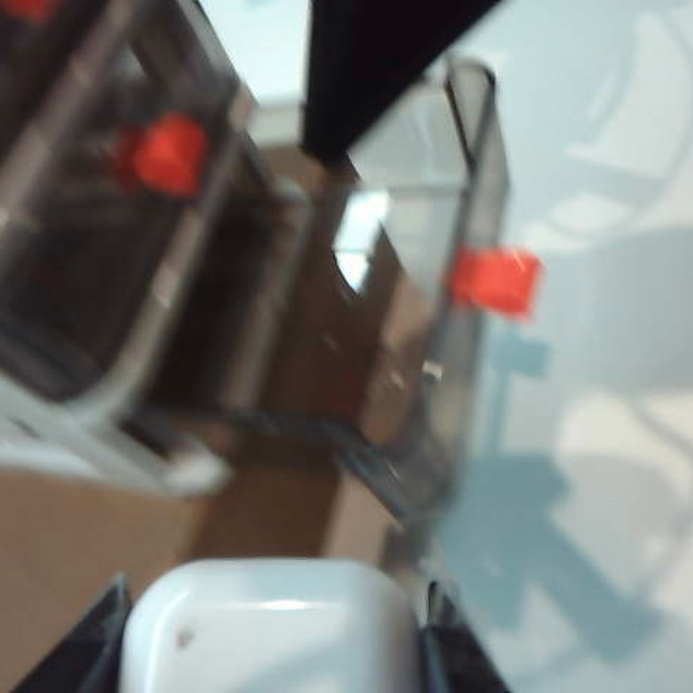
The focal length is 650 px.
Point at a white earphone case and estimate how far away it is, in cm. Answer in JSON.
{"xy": [272, 637], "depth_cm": 8.5}
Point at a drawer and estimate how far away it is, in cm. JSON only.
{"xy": [57, 273], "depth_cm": 16.8}
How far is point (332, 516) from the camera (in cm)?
29.4
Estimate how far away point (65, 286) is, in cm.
17.0
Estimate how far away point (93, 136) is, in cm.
17.4
